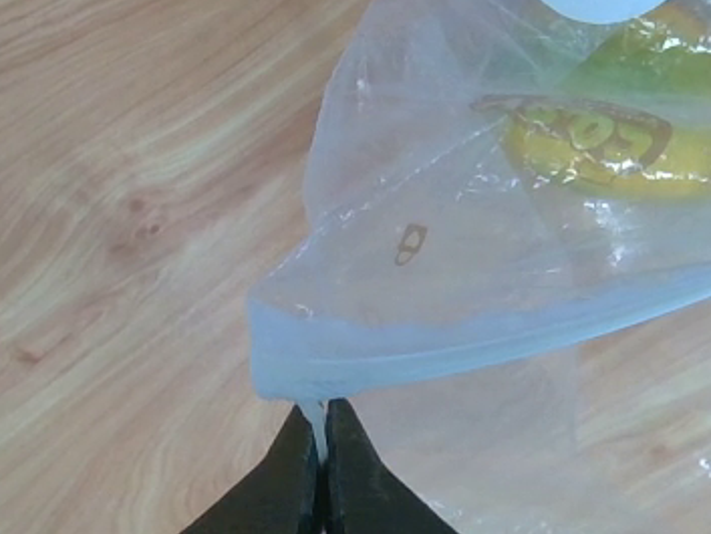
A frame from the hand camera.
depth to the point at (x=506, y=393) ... 31.8 centimeters
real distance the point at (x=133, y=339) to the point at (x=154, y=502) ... 7.2 centimeters
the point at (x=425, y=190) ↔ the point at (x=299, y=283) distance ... 6.0 centimeters
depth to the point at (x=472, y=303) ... 30.6 centimeters
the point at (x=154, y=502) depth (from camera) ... 32.4 centimeters
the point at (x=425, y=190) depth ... 29.9 centimeters
